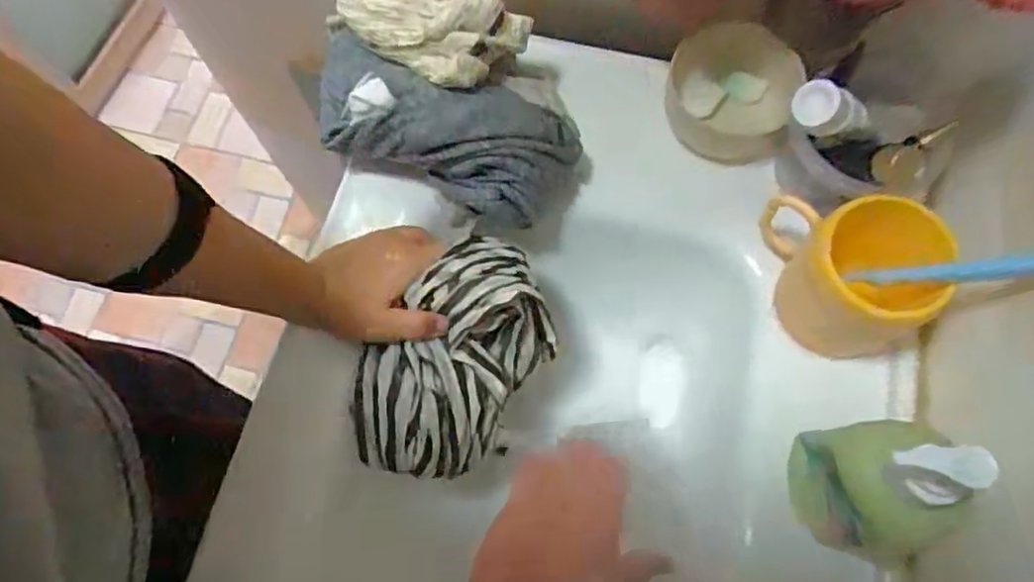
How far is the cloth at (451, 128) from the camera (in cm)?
49.4
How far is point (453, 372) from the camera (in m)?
0.43
